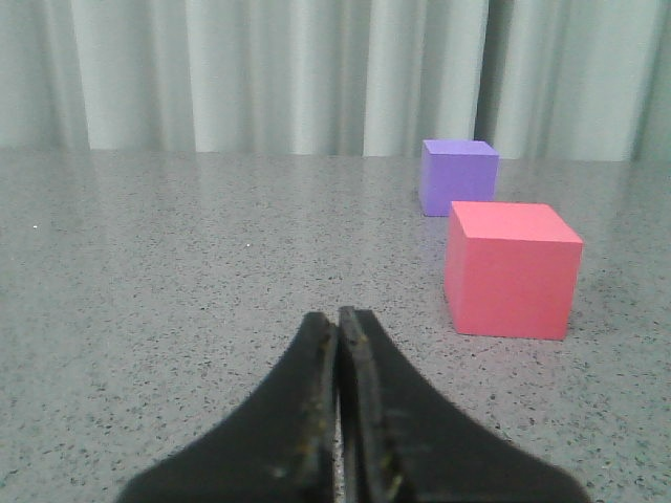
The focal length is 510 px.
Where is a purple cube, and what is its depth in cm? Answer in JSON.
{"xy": [459, 168], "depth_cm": 45.3}
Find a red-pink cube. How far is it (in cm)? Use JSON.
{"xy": [514, 252], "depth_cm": 27.0}
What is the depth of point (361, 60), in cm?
66.4
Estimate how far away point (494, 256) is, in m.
0.27
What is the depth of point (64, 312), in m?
0.31
